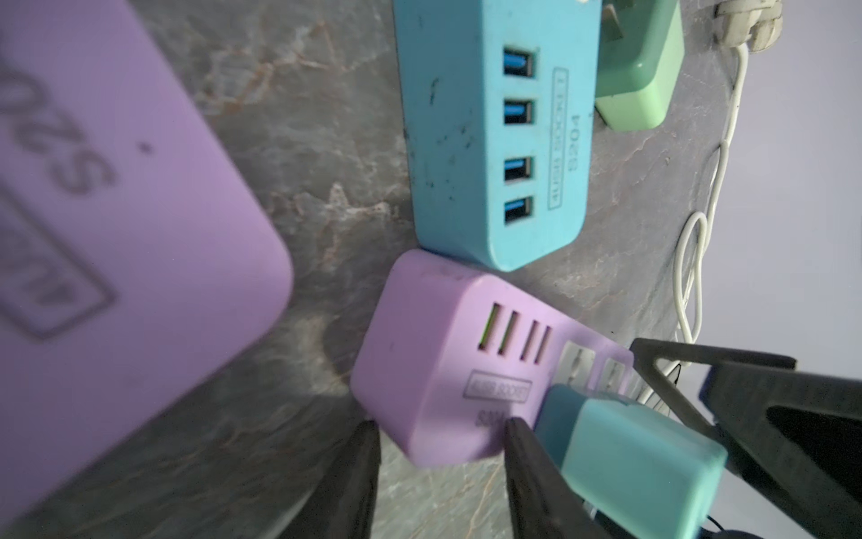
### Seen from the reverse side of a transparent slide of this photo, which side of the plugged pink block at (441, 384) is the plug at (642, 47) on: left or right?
left

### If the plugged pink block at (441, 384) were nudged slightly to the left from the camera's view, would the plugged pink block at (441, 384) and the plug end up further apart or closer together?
further apart

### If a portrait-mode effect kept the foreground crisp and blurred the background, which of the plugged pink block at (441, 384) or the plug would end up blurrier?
the plug

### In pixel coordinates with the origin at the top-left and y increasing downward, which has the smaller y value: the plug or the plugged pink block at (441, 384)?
the plug

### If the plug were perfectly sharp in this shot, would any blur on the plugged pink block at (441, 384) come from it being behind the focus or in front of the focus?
in front of the focus

